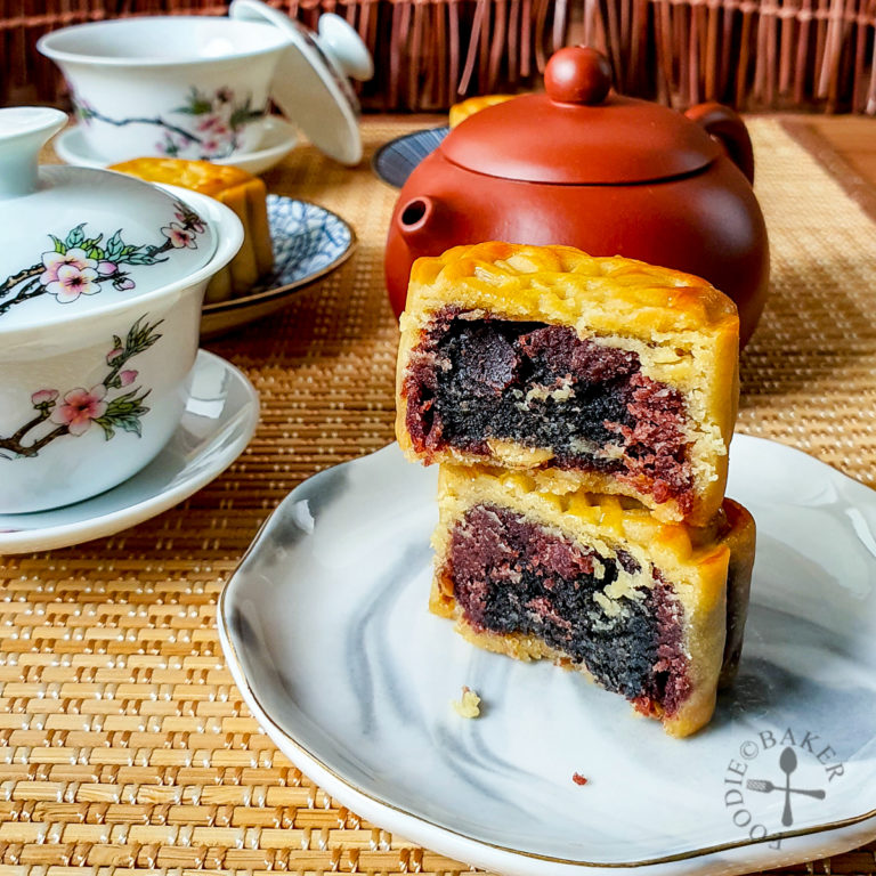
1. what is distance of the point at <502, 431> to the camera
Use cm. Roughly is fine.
About 30 cm.
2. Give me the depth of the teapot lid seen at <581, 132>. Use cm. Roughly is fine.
Around 36 cm.
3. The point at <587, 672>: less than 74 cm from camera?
Yes.
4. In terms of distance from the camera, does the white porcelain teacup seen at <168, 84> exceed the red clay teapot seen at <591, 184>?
Yes.
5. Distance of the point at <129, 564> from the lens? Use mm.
The point at <129, 564> sits about 339 mm away.
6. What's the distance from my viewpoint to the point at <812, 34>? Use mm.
Roughly 641 mm from the viewpoint.
